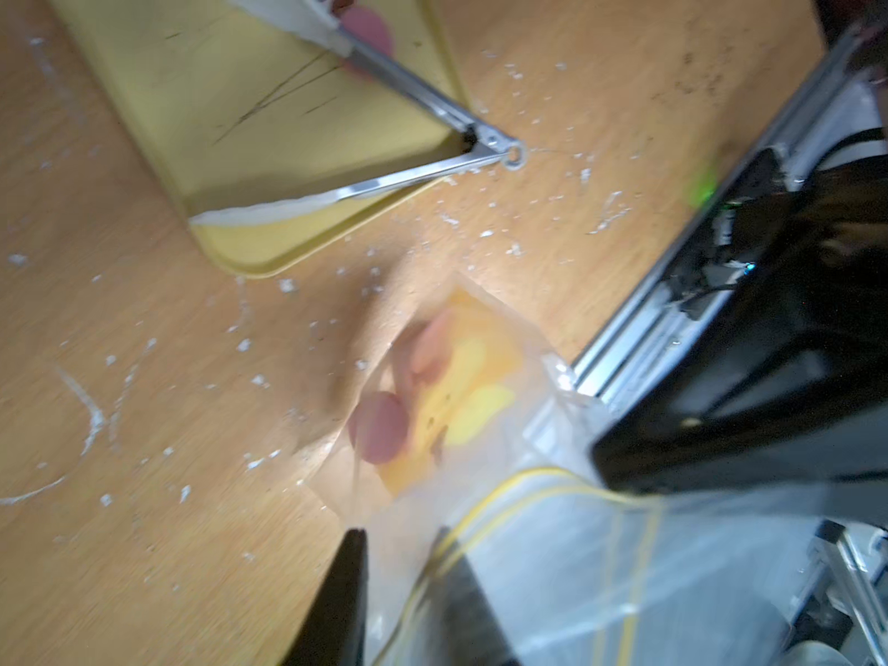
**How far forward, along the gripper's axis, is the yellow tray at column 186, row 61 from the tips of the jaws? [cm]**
The yellow tray at column 186, row 61 is 21.8 cm ahead.

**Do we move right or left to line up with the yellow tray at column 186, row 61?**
That's left.

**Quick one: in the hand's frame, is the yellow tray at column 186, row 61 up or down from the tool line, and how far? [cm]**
Move 12.6 cm up.

